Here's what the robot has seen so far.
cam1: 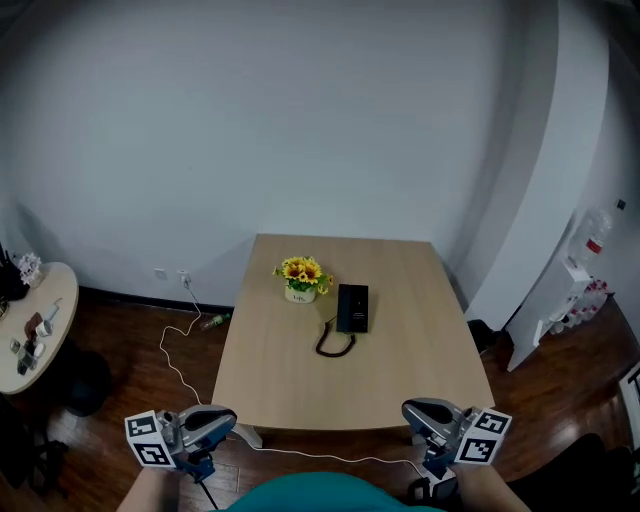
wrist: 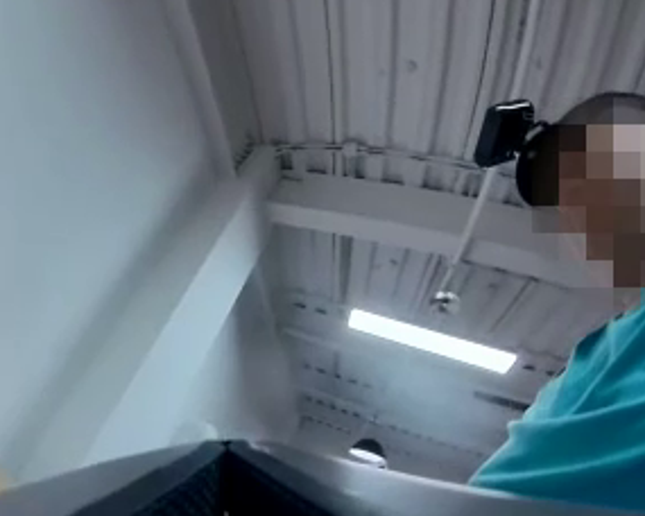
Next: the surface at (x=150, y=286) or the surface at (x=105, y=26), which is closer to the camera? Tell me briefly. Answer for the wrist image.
It looks like the surface at (x=105, y=26) is nearer.
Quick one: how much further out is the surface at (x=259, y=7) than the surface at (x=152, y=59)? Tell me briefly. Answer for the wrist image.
by 28 centimetres
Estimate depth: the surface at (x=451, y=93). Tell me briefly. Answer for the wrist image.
About 159 centimetres.
